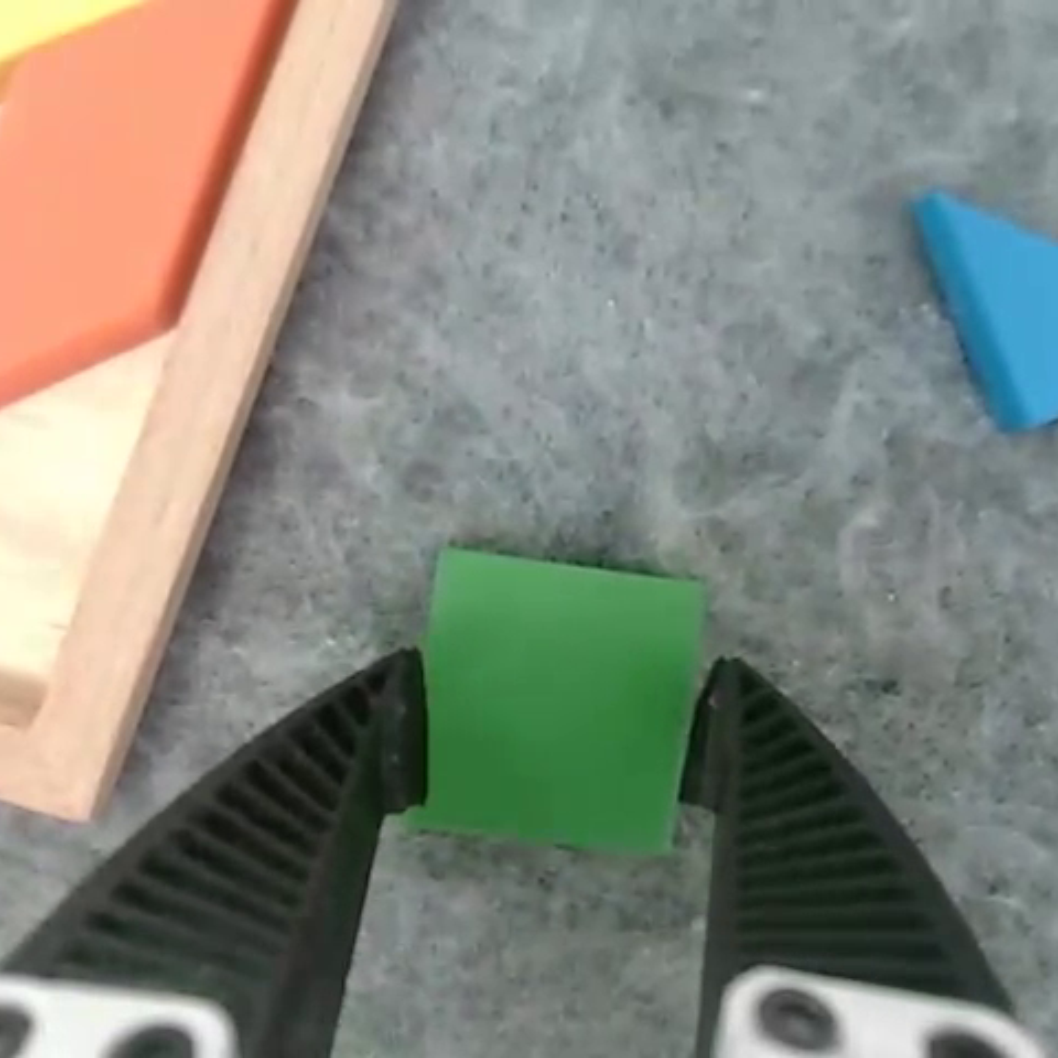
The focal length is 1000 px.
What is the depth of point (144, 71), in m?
0.127
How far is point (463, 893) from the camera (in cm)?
13.8
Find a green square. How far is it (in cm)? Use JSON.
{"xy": [558, 664], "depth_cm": 12.9}
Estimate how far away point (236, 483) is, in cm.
13.8
